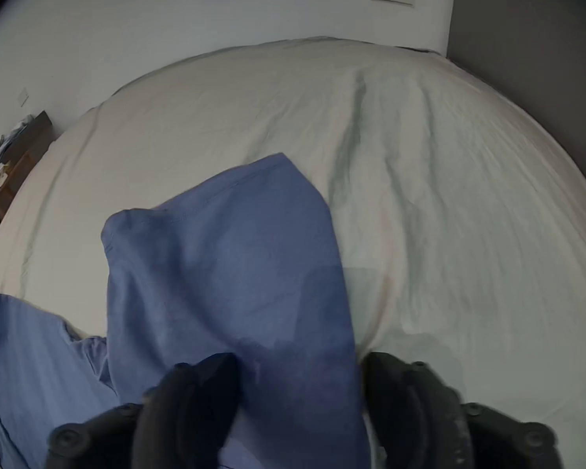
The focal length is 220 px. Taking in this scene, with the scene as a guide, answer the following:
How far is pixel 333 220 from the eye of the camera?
0.14 meters

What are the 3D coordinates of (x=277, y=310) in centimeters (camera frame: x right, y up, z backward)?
(-0.9, -3.9, -11.1)

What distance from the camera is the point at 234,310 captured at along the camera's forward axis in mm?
111

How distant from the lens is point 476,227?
0.407ft

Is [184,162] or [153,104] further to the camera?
[153,104]

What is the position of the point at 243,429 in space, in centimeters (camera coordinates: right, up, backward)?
(-2.7, -9.7, -8.2)

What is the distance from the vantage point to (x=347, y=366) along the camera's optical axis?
89mm

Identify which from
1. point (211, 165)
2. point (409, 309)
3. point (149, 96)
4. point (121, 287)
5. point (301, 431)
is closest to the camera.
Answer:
point (301, 431)

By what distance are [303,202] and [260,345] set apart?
94 mm

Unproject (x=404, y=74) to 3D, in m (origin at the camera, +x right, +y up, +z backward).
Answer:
(0.210, 0.324, -0.333)

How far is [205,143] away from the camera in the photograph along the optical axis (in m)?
0.21

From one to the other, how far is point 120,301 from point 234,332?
0.283 feet

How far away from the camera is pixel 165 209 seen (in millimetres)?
162

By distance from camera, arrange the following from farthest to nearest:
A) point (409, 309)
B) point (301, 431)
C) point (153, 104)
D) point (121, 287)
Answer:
point (153, 104) → point (121, 287) → point (409, 309) → point (301, 431)

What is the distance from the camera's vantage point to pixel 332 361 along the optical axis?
0.09m

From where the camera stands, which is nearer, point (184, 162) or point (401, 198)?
point (401, 198)

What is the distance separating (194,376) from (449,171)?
0.23 meters

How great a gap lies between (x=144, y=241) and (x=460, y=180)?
25.3 cm

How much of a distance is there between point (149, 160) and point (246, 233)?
0.18 m

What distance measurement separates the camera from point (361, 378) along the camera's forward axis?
89 mm

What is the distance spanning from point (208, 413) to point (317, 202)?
13.2 centimetres

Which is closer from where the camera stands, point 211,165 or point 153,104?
point 211,165

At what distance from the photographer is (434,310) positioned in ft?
0.32
